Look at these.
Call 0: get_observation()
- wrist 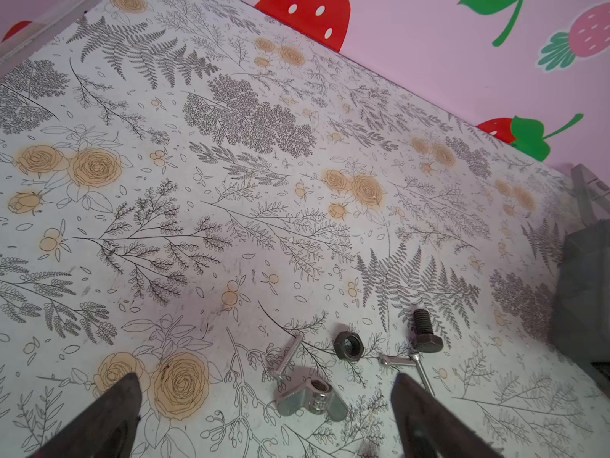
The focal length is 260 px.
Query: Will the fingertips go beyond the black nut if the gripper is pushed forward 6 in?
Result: yes
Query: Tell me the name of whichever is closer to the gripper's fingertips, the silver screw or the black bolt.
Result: silver screw
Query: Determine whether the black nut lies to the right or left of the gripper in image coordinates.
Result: right
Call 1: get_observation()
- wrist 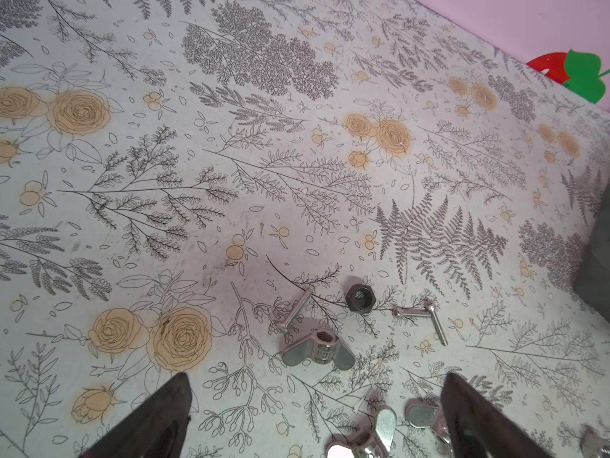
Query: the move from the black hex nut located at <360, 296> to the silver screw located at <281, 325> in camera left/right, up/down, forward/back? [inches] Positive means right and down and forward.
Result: (-2.5, 0.5, -1.1)
